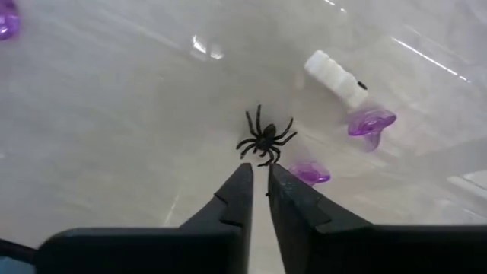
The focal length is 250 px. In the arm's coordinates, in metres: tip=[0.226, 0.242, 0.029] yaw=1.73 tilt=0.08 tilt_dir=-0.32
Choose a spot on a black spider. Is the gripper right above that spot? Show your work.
Black spider: at (265, 142)
Spot straight below the gripper: (263, 145)
Gap right in the image ≈ 0.001 m
Gap up in the image ≈ 0.002 m
Image right, in the arm's axes = (cos(yaw), sin(yaw)) = (cos(1.73), sin(1.73)) = (-0.159, 0.987)
Image up, in the arm's axes = (-sin(yaw), cos(yaw)) = (-0.987, -0.159)
Move = gap right × image right + gap up × image up = 0.001 × (-0.159, 0.987) + 0.002 × (-0.987, -0.159) = (-0.002, 0.001) m
New position = tip + move = (0.226, 0.242) + (-0.002, 0.001) = (0.224, 0.243) m
Distance to move = √((-0.002)² + 0.001²) = 0.002 m
Lined up (within 0.02 m)? 0.002 < 0.02, so yes
